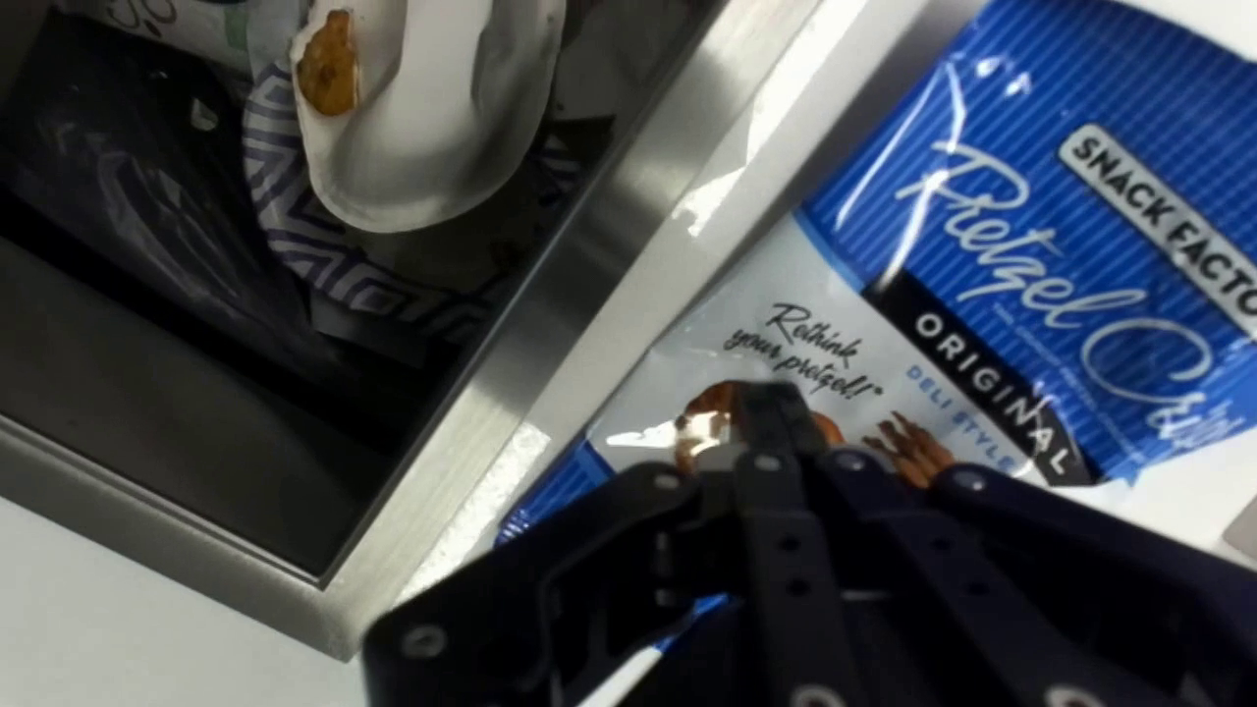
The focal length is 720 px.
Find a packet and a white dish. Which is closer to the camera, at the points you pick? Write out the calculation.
Packet: at (993, 298), depth ≈ 15.7 cm
White dish: at (416, 155), depth ≈ 28.7 cm
Depths: 15.7 < 28.7
Closer: packet
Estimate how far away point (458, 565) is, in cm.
19.0
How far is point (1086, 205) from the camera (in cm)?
14.9
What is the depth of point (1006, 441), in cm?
16.1
